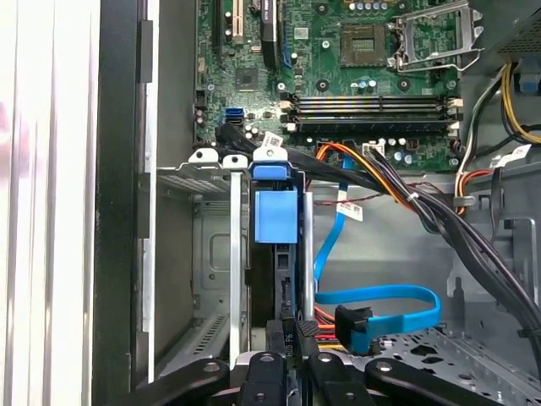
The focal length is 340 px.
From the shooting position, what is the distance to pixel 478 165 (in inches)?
12.19

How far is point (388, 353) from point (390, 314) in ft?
0.192

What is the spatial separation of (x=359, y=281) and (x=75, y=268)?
0.922 feet

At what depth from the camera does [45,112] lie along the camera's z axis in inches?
13.55

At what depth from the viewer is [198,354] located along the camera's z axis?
21.2cm

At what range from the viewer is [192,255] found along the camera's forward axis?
1.043 feet

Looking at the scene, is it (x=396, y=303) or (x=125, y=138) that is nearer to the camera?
(x=125, y=138)

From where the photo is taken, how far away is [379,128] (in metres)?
0.289

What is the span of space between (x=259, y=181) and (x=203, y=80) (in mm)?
189

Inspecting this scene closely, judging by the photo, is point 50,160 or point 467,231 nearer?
point 467,231

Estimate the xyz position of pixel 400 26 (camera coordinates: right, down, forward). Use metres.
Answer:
(0.122, -0.168, 0.308)

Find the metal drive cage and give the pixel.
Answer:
[199,255]

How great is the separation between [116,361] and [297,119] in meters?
0.230

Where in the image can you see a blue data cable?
(380,292)

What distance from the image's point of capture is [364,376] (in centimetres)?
10.5

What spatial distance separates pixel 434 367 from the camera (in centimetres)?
23.6

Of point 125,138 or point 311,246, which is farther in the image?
point 311,246

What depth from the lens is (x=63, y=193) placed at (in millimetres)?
338

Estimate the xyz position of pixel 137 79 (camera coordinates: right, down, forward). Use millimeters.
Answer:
(-63, -62, 159)

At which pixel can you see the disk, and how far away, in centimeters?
(283,283), 17.2 centimeters
